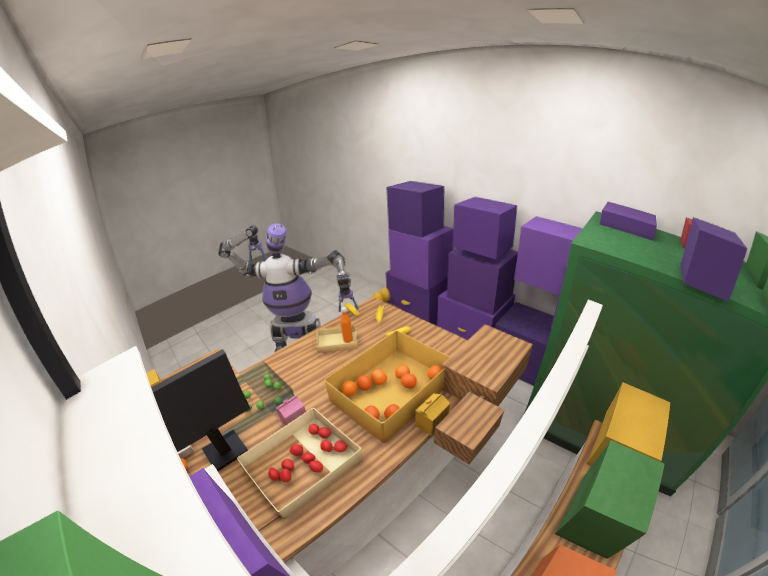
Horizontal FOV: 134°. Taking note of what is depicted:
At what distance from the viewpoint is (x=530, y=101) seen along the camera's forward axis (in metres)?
2.267

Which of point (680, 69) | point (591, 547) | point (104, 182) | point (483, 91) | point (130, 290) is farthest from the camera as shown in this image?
point (130, 290)

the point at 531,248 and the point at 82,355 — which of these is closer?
the point at 82,355

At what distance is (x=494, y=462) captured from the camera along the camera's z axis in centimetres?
74.4

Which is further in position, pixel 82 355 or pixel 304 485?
pixel 304 485

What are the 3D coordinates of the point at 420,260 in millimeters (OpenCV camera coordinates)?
(361, -272, 3224)

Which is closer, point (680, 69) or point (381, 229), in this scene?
point (680, 69)

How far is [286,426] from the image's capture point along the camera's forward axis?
1537mm

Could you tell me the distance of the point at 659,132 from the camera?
1.626 meters

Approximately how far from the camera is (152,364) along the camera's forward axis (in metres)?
3.290

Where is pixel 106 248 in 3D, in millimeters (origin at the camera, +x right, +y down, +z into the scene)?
(-3639, -518, 3199)

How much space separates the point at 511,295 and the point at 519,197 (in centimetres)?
98.8

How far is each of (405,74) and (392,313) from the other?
249.9cm

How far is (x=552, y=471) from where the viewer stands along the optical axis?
202.7cm

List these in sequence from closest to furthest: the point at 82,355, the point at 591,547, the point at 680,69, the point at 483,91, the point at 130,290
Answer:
the point at 82,355 → the point at 591,547 → the point at 680,69 → the point at 483,91 → the point at 130,290

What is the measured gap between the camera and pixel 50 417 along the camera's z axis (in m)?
0.391

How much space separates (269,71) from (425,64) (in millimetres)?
1704

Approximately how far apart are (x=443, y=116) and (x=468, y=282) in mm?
1662

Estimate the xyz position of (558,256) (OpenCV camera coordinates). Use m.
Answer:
(1.338, -0.242, 2.265)

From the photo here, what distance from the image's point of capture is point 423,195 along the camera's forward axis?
2.926m

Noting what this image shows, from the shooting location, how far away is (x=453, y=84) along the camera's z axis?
105.27 inches

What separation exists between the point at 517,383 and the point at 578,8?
3.032 meters

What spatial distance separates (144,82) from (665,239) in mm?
4284
